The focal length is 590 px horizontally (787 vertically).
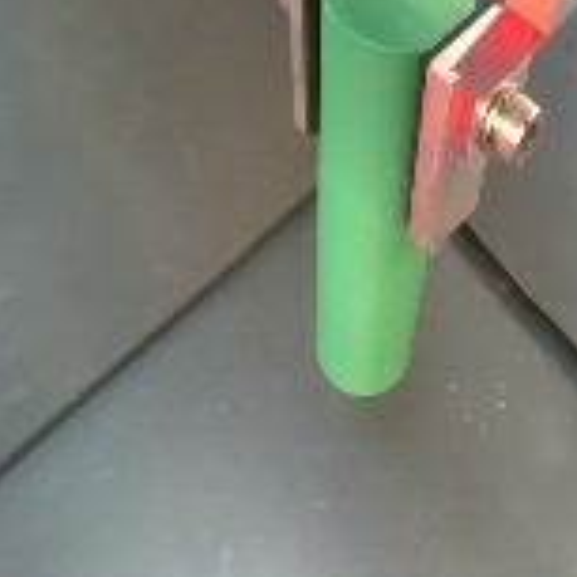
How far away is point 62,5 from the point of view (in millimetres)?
263

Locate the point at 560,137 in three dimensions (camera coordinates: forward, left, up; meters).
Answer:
(0.279, -0.134, 0.056)

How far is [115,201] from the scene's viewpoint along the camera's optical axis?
0.284 meters

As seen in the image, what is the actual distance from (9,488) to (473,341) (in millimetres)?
227

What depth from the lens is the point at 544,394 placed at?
0.921 ft

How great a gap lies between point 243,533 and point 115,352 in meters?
0.091

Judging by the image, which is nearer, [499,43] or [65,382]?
[499,43]

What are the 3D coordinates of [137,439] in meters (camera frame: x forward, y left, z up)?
(0.287, 0.071, -0.053)

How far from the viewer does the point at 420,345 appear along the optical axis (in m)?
0.296

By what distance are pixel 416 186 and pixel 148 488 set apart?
0.632 feet

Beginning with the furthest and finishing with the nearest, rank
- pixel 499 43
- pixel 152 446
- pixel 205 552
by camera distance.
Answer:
pixel 152 446 → pixel 205 552 → pixel 499 43

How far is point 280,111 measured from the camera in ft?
1.024

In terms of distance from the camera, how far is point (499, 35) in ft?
0.376

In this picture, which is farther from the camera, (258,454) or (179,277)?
(179,277)

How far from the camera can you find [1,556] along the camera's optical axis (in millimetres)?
271

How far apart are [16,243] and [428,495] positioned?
0.662 ft

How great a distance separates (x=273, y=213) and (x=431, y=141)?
20.1cm

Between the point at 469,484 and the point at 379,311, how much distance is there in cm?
12.9

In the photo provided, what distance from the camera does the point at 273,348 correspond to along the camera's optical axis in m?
0.301

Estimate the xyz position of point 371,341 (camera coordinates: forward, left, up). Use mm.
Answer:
(179, -25, -12)

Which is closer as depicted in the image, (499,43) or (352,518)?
(499,43)

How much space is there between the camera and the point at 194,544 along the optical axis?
0.266 m

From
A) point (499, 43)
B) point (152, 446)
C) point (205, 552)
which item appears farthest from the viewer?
point (152, 446)
